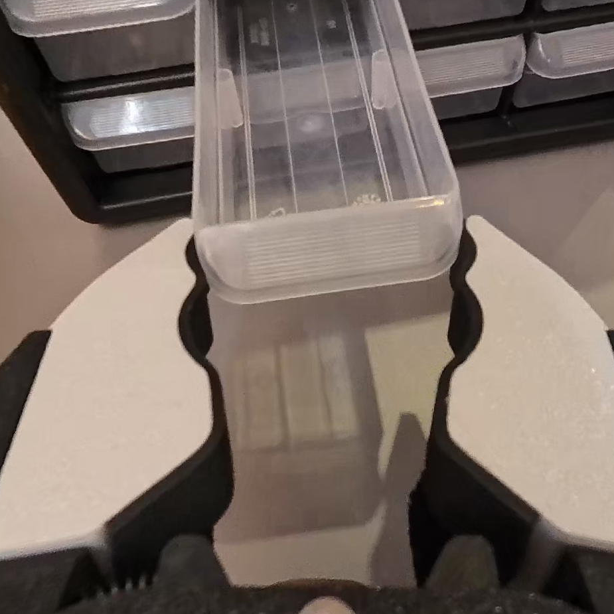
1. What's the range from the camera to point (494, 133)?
Seen from the camera, point (494, 133) lies at a depth of 0.226 m.
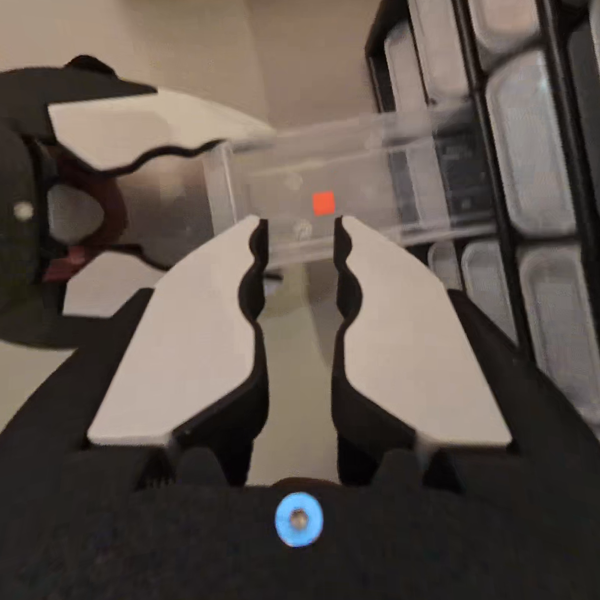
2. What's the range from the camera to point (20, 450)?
Seen from the camera, point (20, 450) lies at a depth of 0.065 m.
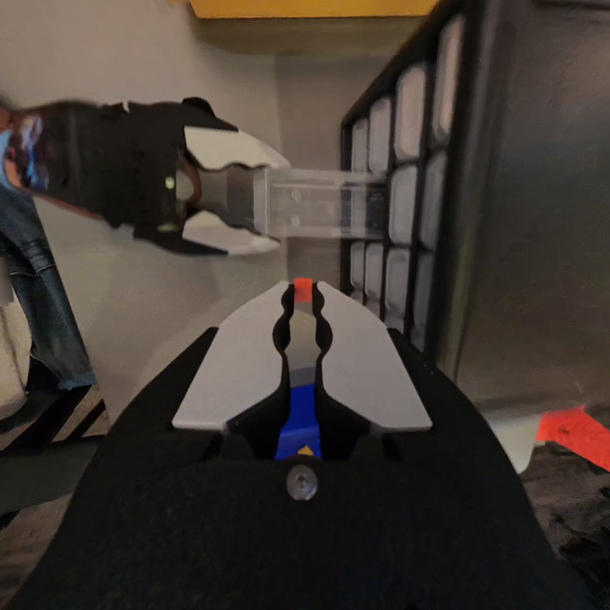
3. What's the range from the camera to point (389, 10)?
Seen from the camera, point (389, 10) lies at a depth of 0.261 m.
